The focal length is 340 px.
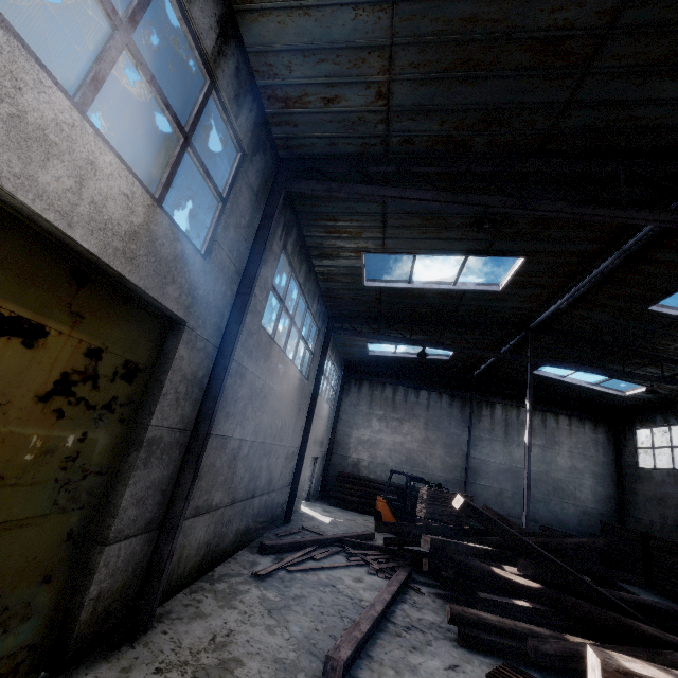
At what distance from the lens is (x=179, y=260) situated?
4.25m

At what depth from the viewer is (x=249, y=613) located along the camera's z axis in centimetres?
536

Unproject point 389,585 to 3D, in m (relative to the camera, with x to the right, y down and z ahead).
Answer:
(1.07, 5.24, 7.22)

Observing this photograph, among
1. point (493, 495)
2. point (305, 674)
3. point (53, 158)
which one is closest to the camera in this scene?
point (53, 158)

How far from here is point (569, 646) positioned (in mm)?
5496

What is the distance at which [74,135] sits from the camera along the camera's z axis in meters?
2.74

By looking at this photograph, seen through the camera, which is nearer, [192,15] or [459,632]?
[192,15]

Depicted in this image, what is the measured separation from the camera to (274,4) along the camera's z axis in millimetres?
4453

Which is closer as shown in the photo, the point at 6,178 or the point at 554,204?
the point at 6,178

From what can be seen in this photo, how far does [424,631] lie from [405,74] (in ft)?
30.2

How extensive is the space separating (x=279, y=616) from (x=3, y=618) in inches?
148

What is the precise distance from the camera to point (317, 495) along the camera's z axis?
18.9 m

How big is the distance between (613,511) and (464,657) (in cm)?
1820

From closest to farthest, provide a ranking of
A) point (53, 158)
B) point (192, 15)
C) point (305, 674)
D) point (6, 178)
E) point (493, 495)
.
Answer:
point (6, 178) → point (53, 158) → point (192, 15) → point (305, 674) → point (493, 495)

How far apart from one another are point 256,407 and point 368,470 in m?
14.0

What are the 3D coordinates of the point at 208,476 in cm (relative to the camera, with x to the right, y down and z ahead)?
(-227, 238, 589)

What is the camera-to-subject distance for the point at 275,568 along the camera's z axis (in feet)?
23.6

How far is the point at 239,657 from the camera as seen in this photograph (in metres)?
4.29

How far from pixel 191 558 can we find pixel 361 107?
8.12 m

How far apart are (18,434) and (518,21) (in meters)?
7.20

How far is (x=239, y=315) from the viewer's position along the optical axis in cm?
574

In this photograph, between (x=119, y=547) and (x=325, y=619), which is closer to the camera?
(x=119, y=547)

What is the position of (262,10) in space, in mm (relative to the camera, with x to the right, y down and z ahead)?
(-1024, -4385, 4520)
